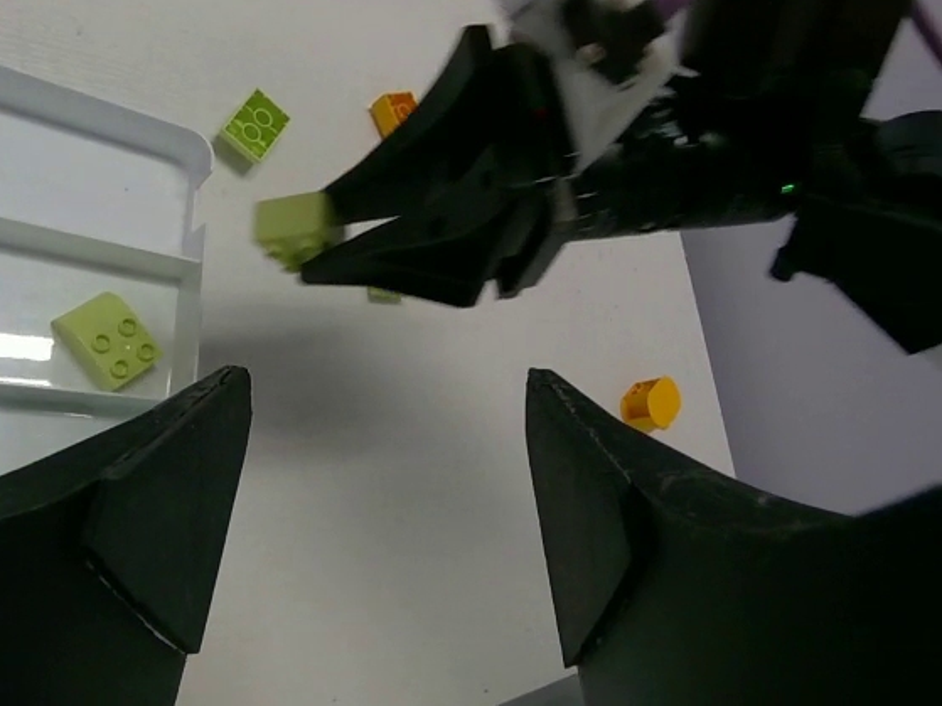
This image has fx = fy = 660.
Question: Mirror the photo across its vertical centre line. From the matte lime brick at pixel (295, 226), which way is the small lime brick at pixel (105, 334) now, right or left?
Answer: right

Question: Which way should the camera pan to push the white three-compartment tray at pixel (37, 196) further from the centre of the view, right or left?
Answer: right

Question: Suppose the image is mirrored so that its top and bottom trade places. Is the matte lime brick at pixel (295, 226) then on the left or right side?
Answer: left

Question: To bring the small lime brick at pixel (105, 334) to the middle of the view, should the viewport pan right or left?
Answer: left

